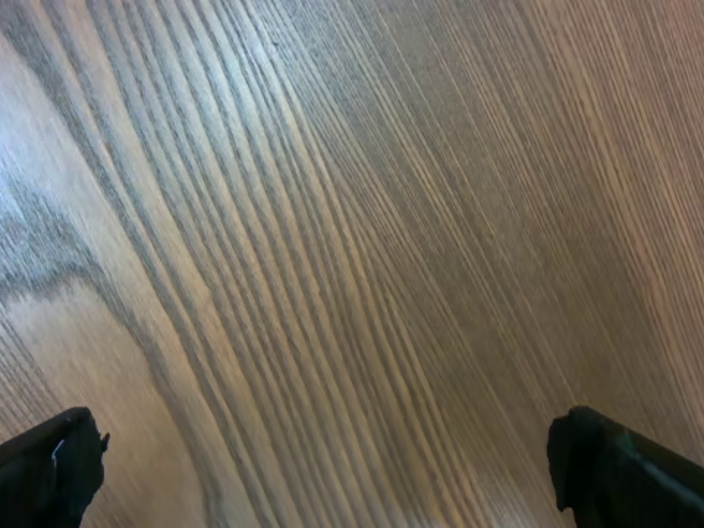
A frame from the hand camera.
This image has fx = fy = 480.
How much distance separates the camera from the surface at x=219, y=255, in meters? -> Approx. 0.207 meters
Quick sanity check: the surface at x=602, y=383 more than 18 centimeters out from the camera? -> Yes
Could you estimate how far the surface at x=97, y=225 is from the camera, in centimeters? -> Approx. 19.7 centimeters
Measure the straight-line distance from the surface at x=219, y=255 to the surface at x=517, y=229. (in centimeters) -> Approx. 14.1 centimeters
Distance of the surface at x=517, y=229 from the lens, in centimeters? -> Approx. 23.3 centimeters
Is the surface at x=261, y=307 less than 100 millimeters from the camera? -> No
